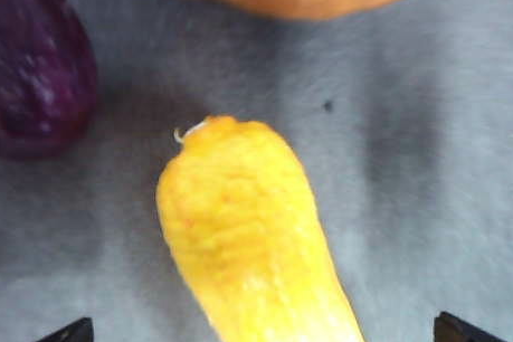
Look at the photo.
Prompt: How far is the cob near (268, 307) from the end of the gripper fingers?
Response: That's about 0.8 cm.

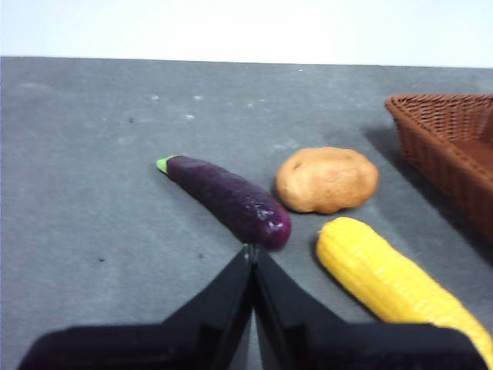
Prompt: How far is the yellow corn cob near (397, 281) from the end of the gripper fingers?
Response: That's about 13.5 cm.

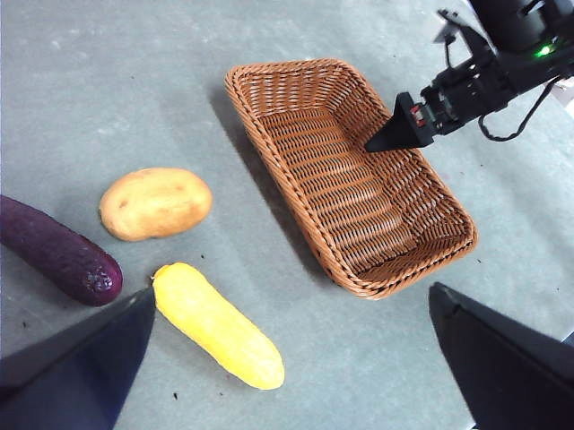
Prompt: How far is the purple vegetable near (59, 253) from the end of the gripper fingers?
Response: That's about 25.0 cm.

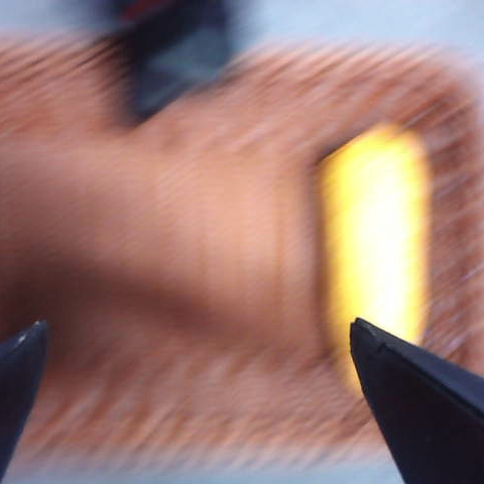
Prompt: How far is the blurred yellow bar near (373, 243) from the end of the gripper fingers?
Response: That's about 14.0 cm.

